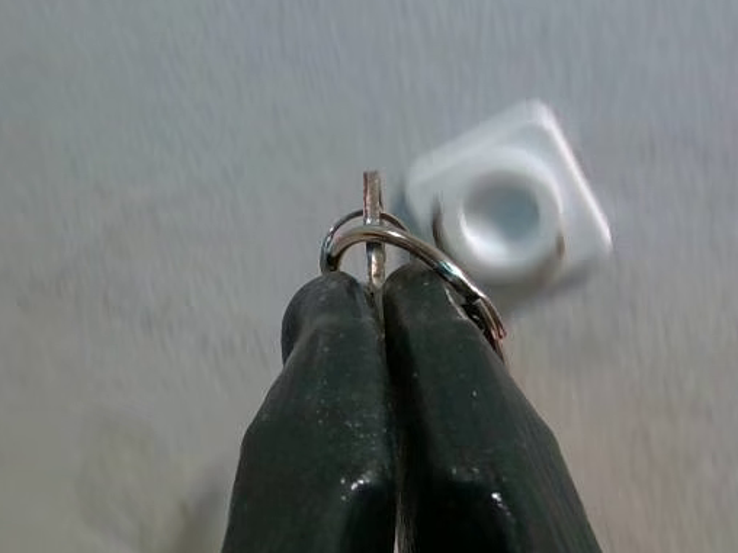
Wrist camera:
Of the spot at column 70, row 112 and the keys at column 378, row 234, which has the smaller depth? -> The keys at column 378, row 234 is the nearer one.
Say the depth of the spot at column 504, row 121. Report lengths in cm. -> Estimated at 13.2 cm.
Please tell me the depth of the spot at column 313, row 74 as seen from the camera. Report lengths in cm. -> 14.8 cm, roughly.
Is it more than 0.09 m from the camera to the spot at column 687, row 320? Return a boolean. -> true
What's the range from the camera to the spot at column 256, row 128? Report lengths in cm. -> I'd say 15.8 cm.
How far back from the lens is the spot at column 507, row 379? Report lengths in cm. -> I'd say 7.0 cm.
